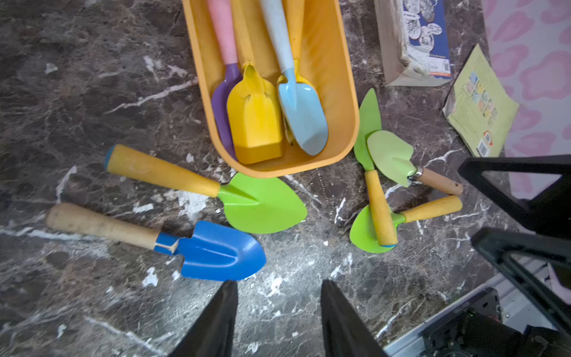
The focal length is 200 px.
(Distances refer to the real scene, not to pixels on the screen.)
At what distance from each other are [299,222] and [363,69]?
24.6 centimetres

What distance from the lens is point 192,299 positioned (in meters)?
0.223

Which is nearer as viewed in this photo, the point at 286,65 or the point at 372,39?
the point at 286,65

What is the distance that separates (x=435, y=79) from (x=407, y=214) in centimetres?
22.1

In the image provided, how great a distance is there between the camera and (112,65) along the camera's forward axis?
20.5 centimetres

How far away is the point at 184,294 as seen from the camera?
221mm

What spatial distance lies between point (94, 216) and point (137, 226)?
0.035m

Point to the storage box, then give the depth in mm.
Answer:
(340, 77), 231 mm

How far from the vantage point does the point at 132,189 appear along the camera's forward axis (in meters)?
0.208

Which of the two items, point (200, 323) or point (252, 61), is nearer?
point (200, 323)

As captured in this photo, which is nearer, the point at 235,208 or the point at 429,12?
the point at 235,208

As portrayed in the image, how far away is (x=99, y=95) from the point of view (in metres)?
0.200

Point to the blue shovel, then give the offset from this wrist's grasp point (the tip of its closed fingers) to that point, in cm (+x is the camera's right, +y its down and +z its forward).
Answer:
[216, 250], offset (-7.2, 2.7, 13.2)

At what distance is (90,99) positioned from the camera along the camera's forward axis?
198 millimetres

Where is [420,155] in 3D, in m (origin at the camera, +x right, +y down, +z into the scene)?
(0.249, -0.037, 0.353)

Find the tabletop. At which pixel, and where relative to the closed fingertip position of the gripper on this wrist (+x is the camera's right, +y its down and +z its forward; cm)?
(93, 93), offset (-18.5, -12.9, 10.3)

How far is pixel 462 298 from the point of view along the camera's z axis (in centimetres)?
37.5

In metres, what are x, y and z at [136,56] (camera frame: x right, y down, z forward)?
(-0.152, -0.121, 0.212)

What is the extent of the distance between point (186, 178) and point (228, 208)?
0.187ft

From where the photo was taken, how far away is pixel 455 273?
0.370m
